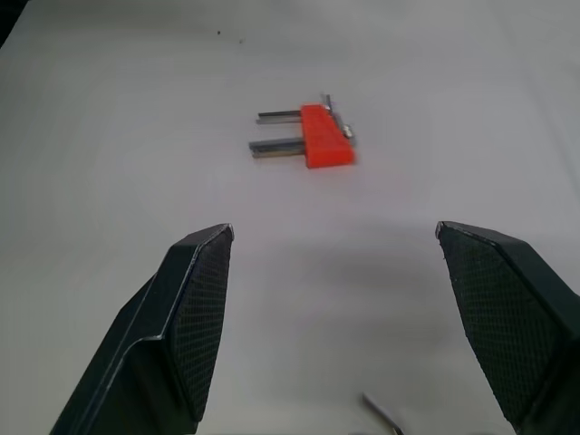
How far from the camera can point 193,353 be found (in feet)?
0.222

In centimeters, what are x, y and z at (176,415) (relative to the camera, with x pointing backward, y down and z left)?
(-6.6, 3.7, 2.0)

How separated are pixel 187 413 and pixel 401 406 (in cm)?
10.9

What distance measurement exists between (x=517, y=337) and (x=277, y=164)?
172 mm

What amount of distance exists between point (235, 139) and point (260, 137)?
16 millimetres

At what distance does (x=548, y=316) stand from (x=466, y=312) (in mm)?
28

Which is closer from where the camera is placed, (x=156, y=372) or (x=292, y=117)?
(x=156, y=372)

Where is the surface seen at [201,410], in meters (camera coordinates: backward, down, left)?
(-0.071, 0.039, 0.017)

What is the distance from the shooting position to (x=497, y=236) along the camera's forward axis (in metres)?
0.080

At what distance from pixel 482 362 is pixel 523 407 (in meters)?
0.014

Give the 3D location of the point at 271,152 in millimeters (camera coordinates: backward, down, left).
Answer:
(-223, -40, 8)

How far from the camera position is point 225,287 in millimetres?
92

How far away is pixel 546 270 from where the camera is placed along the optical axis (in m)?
0.067

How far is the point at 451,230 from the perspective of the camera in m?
0.094

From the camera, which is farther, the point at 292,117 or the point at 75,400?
the point at 292,117

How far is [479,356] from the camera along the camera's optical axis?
8.1 centimetres

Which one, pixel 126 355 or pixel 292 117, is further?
pixel 292 117

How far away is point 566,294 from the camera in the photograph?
6.2 centimetres

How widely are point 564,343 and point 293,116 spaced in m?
0.208

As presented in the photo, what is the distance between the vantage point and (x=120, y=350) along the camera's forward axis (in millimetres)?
56

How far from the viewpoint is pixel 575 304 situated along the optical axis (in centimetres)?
6.1
